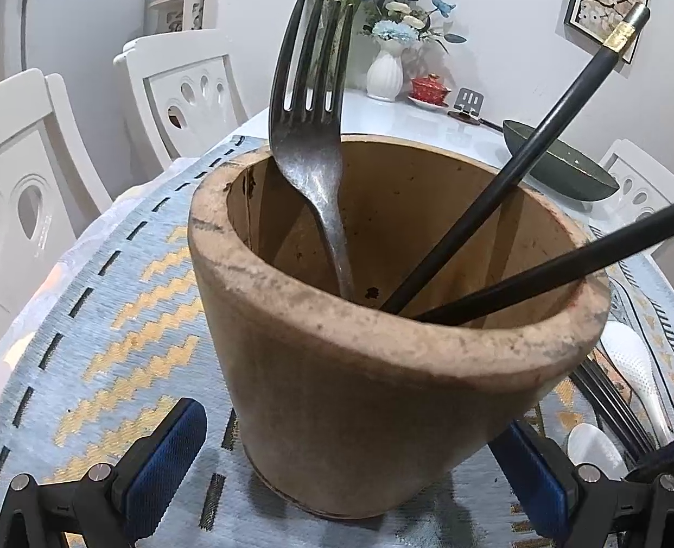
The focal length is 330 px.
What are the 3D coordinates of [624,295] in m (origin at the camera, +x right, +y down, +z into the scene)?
(0.330, 0.014, 0.276)

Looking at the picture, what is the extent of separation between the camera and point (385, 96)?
78.1 centimetres

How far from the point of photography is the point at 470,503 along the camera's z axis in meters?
0.122

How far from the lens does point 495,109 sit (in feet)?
2.744

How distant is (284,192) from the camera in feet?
0.315

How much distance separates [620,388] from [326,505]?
0.819ft

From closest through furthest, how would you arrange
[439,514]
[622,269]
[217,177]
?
[217,177] → [439,514] → [622,269]

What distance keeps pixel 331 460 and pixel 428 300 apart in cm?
7.8

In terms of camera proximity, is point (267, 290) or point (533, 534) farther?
point (533, 534)

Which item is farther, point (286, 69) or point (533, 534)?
point (533, 534)

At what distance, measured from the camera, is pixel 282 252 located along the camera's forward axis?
0.110 m

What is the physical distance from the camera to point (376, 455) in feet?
0.182

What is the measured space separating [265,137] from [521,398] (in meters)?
0.482

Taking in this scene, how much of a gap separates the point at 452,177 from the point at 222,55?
68.5 cm

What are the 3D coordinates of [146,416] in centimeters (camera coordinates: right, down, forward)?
(-9.5, 6.8, 13.4)

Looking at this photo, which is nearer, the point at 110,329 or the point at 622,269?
the point at 110,329

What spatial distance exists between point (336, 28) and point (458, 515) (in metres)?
0.194

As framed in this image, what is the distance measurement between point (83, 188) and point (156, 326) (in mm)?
255

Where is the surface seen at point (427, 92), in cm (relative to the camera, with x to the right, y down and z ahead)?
(23.5, -48.6, 76.8)

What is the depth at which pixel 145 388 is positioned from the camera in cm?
14.6

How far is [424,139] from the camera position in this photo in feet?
1.857

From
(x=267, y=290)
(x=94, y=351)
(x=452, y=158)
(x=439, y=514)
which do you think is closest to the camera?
(x=267, y=290)

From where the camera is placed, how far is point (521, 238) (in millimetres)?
87
